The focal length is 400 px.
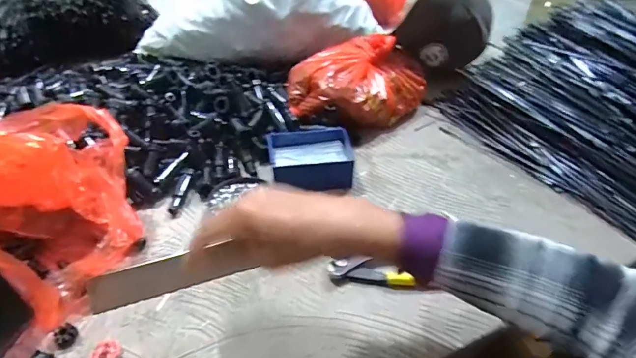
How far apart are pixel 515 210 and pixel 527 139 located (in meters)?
0.156

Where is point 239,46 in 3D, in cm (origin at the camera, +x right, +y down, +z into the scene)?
(-14.8, -24.9, 74.7)

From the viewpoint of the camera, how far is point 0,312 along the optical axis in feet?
1.214

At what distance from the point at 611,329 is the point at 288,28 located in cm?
63.0

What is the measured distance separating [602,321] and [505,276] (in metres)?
0.063

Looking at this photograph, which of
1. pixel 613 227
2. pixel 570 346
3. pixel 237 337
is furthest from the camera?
pixel 613 227

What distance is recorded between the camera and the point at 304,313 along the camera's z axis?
1.281 feet

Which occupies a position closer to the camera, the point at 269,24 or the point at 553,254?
the point at 553,254

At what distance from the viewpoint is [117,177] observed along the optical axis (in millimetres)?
428

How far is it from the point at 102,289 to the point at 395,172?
39.2 centimetres

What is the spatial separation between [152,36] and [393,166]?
0.554 metres

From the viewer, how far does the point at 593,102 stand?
59.9cm

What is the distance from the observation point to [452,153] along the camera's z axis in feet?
2.028

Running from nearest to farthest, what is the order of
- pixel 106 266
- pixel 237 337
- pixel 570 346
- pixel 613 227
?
pixel 570 346 < pixel 237 337 < pixel 106 266 < pixel 613 227

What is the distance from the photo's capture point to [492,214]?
0.508 meters

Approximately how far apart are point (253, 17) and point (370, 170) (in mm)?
371

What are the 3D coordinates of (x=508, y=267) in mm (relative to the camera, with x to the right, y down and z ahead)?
(130, 60, 271)

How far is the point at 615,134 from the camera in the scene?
1.816 feet

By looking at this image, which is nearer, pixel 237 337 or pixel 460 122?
pixel 237 337

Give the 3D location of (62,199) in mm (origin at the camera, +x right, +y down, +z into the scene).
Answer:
(-270, 22, 418)

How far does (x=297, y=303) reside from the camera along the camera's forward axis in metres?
0.400

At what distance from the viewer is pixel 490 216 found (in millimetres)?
505

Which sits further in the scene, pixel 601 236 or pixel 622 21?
pixel 622 21
